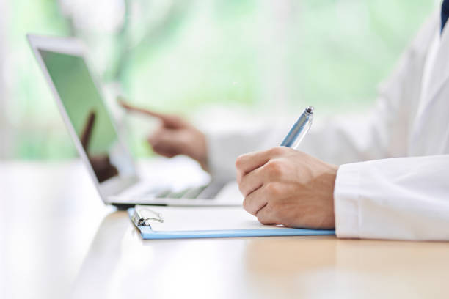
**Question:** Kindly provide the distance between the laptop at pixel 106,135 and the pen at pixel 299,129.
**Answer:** 40.2 centimeters

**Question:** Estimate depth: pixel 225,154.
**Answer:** 156.7 centimeters

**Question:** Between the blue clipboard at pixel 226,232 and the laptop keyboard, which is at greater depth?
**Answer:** the laptop keyboard

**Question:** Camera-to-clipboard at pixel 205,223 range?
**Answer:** 95.5 centimeters

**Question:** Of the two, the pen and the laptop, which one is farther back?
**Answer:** the laptop

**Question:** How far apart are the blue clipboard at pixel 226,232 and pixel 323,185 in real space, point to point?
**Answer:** 12.0 centimeters

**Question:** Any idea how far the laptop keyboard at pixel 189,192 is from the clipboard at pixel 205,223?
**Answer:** 27.6 centimeters

